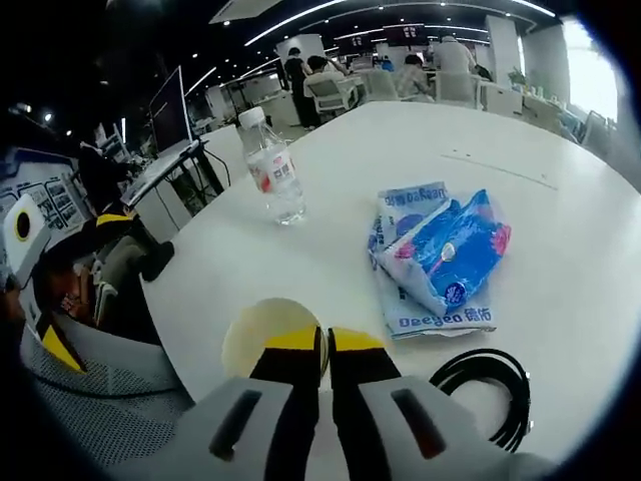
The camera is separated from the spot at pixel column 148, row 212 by 1281 millimetres.
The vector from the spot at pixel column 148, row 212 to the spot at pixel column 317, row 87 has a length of 2430 millimetres.
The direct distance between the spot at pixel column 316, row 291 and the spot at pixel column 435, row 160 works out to 342 millimetres.
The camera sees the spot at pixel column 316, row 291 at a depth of 226 millimetres.
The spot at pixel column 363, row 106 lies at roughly 836 millimetres from the camera.
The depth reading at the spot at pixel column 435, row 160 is 364 millimetres.
